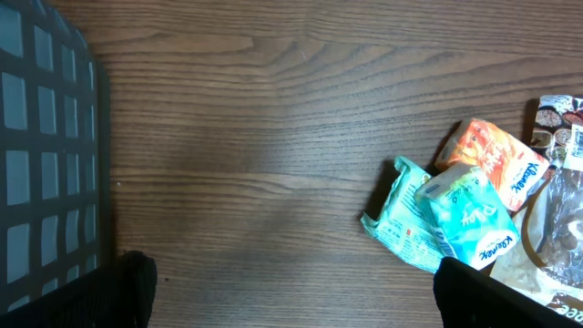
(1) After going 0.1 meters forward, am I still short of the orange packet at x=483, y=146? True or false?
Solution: True.
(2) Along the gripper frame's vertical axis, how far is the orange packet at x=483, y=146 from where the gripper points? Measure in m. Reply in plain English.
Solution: Shift 0.024 meters down.
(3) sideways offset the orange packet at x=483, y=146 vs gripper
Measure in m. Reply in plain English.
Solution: Maybe 0.163 meters right.
